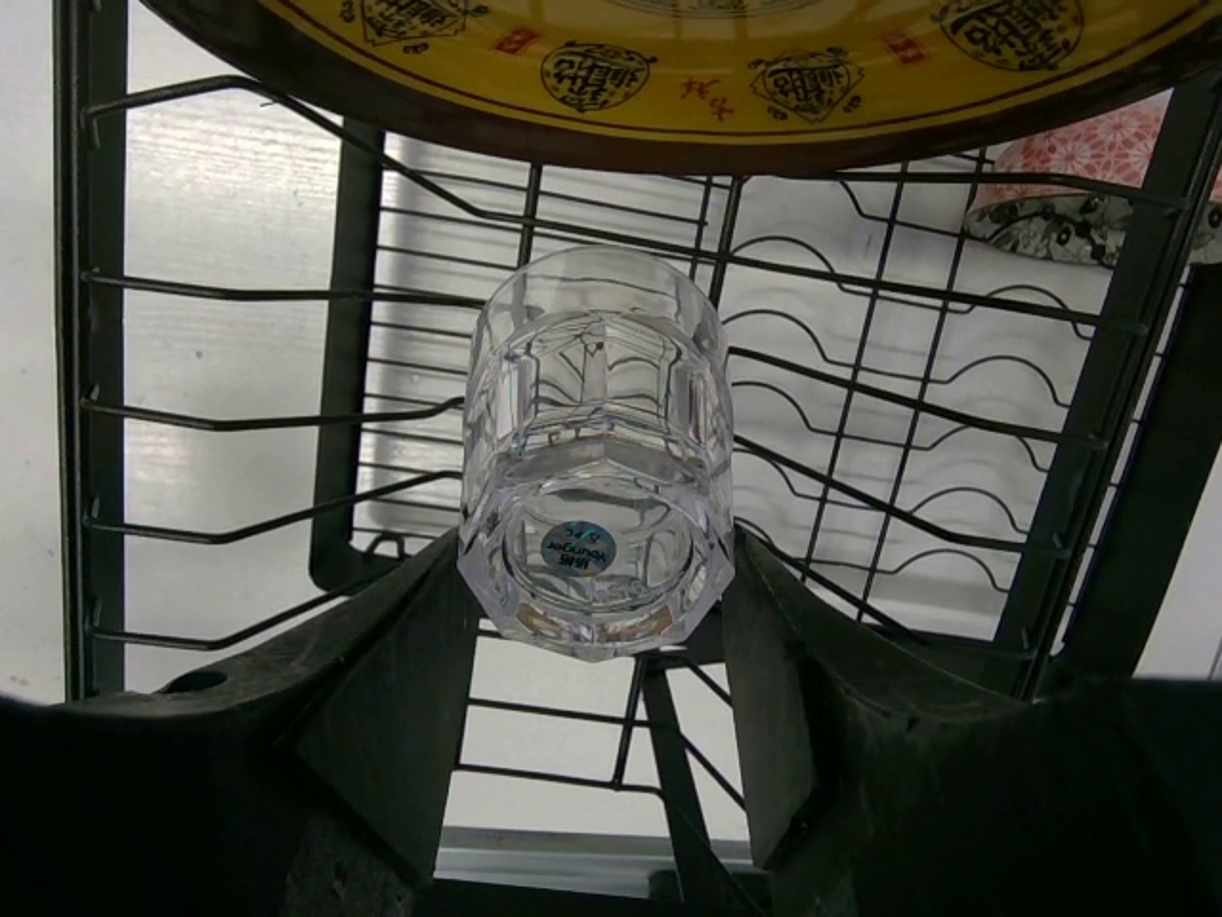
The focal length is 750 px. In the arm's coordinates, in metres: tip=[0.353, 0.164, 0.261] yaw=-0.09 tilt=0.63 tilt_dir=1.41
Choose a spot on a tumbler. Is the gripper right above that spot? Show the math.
Tumbler: pixel (596, 449)
Where the gripper would land: (598, 547)
Offset right in the picture: about 0.000 m
Offset up in the picture: about 0.026 m
Picture right, in the arm's axes = (cos(yaw), sin(yaw)) = (cos(-0.09), sin(-0.09)) = (0.996, -0.090)
Picture up, in the arm's axes = (-sin(yaw), cos(yaw)) = (0.090, 0.996)
Move = offset right * picture right + offset up * picture up = 0.000 * (0.996, -0.090) + 0.026 * (0.090, 0.996) = (0.002, 0.026) m
New position = tip + move = (0.353, 0.164) + (0.002, 0.026) = (0.355, 0.190) m
Distance to move = sqrt(0.002^2 + 0.026^2) = 0.026 m
Lined up (within 0.02 m)? 0.026 >= 0.02, so no
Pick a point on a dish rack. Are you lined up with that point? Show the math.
Dish rack: pixel (898, 392)
Where the gripper would land: (598, 547)
Offset right in the picture: about 0.153 m
Offset up in the picture: about -0.009 m, ignoring height (the point only appears above the landing spot because of the viewpoint)
Picture right, in the arm's axes = (cos(yaw), sin(yaw)) = (cos(-0.09), sin(-0.09)) = (0.996, -0.090)
Picture up, in the arm's axes = (-sin(yaw), cos(yaw)) = (0.090, 0.996)
Move = offset right * picture right + offset up * picture up = 0.153 * (0.996, -0.090) + (-0.009) * (0.090, 0.996) = (0.152, -0.023) m
New position = tip + move = (0.353, 0.164) + (0.152, -0.023) = (0.505, 0.141) m
Distance to move = sqrt(0.152^2 + (-0.023)^2) = 0.154 m
Lined up (within 0.02 m)? 0.154 >= 0.02, so no
